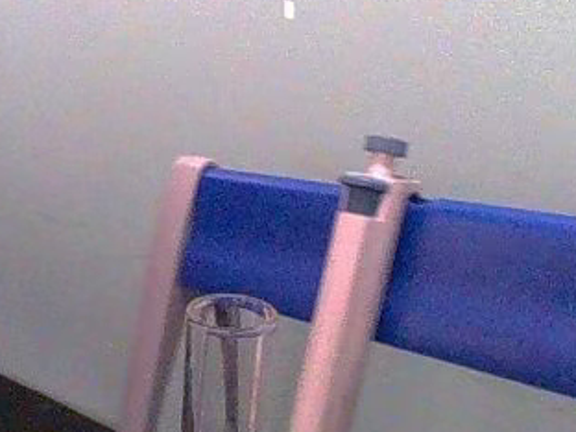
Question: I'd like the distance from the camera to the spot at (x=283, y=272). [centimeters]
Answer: The distance between the lens and the spot at (x=283, y=272) is 37.0 centimeters.

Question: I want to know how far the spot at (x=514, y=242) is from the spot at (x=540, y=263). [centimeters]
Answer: The spot at (x=514, y=242) and the spot at (x=540, y=263) are 1.3 centimeters apart.

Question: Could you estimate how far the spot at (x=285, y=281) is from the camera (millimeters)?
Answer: The distance between the lens and the spot at (x=285, y=281) is 368 millimeters.

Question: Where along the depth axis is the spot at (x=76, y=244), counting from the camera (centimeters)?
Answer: Along the camera's viewing axis, the spot at (x=76, y=244) is 65.4 centimeters out.

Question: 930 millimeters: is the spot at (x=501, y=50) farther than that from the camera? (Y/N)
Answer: N

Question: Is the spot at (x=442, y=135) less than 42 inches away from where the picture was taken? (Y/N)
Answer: Y

